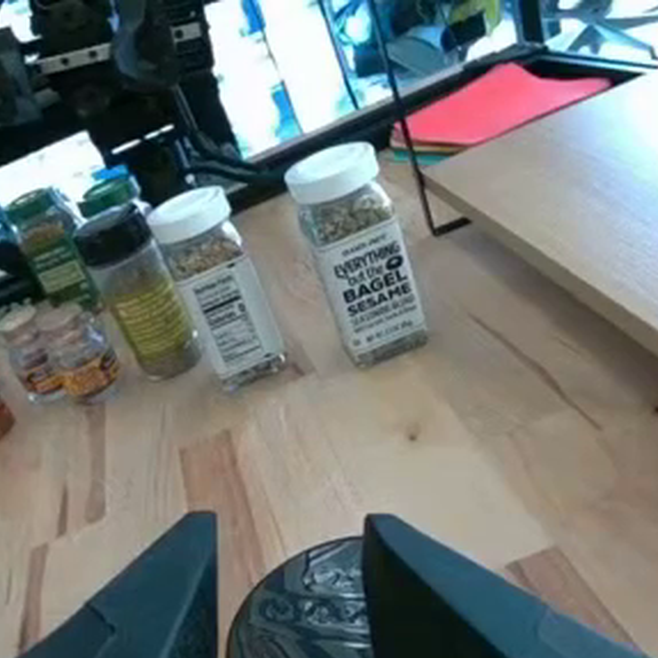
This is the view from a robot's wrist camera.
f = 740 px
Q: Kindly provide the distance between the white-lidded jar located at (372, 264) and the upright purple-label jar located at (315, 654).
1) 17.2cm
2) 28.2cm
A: 2) 28.2cm
